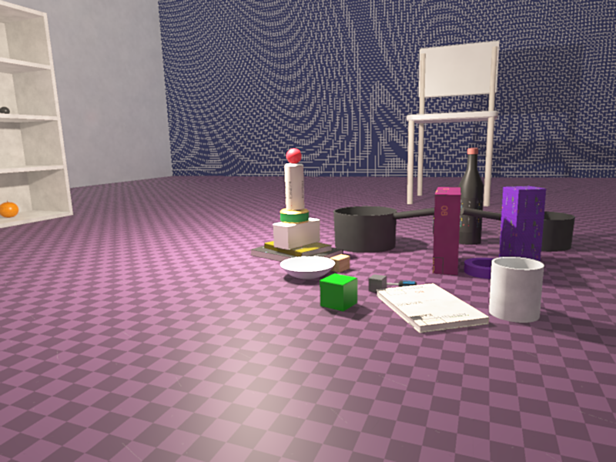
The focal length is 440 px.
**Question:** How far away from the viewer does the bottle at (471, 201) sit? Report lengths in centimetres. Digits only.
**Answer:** 136.3

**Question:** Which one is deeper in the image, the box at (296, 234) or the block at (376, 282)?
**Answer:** box

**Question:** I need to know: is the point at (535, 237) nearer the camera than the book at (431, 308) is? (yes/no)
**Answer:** no

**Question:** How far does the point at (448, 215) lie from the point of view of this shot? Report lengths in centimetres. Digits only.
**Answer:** 106.1

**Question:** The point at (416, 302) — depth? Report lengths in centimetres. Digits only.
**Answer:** 86.8

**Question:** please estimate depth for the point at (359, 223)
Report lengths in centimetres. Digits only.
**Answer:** 130.6

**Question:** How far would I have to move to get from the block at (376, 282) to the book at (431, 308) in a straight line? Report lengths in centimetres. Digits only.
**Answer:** 15.8

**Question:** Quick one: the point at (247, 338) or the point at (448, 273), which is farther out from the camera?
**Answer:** point at (448, 273)

